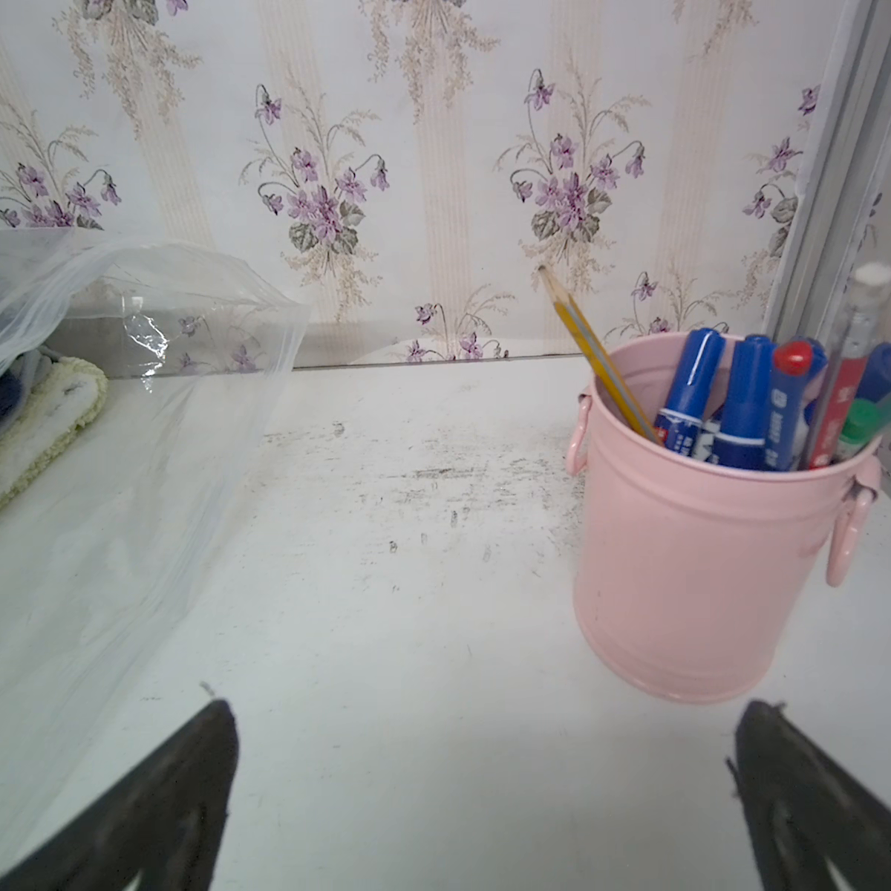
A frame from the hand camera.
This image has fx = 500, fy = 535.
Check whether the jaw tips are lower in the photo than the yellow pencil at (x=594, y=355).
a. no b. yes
b.
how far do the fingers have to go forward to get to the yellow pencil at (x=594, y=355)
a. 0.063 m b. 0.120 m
b.
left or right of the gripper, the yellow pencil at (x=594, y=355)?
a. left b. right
b.
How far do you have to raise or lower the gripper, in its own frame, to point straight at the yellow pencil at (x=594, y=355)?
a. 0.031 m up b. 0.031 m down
a.
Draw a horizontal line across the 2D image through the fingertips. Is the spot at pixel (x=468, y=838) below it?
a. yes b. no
a.
